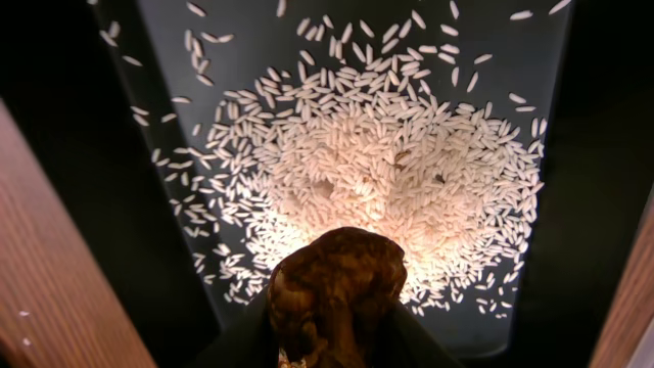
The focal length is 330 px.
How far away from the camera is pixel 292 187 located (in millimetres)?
148

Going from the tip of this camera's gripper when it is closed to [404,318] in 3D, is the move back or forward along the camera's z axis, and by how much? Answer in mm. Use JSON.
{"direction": "back", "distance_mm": 22}

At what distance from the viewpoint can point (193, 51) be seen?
0.125m

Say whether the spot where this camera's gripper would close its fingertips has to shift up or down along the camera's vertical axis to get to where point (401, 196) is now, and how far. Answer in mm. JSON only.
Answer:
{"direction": "up", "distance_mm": 29}

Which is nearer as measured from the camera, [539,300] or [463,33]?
[463,33]

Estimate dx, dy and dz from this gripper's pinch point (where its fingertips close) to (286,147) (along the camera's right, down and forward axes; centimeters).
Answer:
(-1.6, -4.9, 4.4)

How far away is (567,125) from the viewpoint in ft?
0.392

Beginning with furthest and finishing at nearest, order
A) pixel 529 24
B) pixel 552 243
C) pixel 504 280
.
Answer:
1. pixel 504 280
2. pixel 552 243
3. pixel 529 24

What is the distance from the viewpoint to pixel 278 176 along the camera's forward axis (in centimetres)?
14.6

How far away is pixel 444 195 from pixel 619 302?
115mm

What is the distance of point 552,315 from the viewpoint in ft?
0.477

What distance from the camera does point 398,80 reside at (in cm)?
12.2

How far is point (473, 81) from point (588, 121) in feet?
0.131

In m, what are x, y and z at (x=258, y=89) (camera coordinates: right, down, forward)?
(-0.027, -0.037, 0.129)

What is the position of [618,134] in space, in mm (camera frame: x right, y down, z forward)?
(90, -16, 102)

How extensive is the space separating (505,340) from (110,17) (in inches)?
9.46

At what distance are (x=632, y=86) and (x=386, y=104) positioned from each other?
73mm

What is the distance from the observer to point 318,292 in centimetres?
7.7

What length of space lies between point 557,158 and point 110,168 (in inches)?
7.00

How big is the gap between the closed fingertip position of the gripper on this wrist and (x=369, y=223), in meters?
0.063

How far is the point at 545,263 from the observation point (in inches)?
5.74

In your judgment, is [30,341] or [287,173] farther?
[30,341]

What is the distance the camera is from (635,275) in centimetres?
15.7

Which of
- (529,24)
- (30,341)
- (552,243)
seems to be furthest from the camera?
(30,341)

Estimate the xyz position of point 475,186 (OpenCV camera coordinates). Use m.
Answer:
(0.062, 0.001, 0.139)

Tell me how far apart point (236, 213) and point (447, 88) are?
0.349 feet

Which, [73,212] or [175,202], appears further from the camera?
[175,202]
